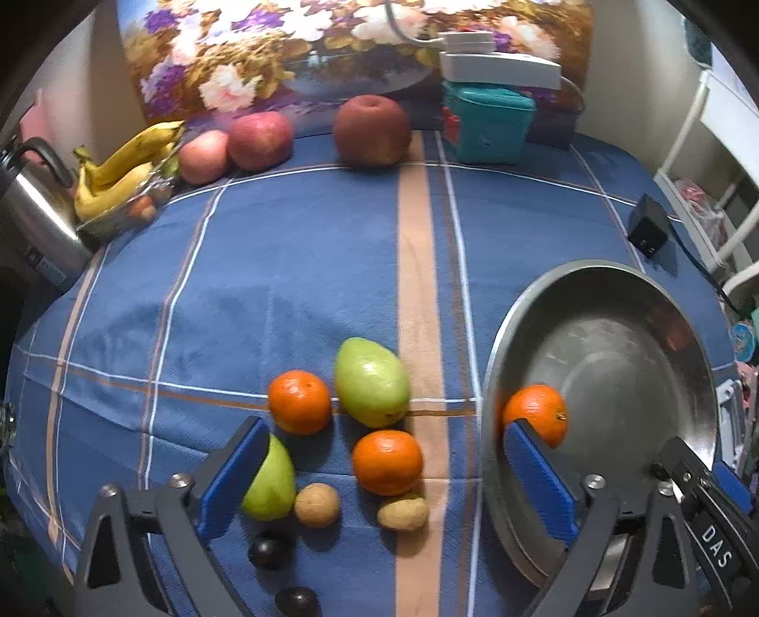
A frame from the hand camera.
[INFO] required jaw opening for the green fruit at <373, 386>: 4 cm
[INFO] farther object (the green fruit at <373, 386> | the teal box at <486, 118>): the teal box
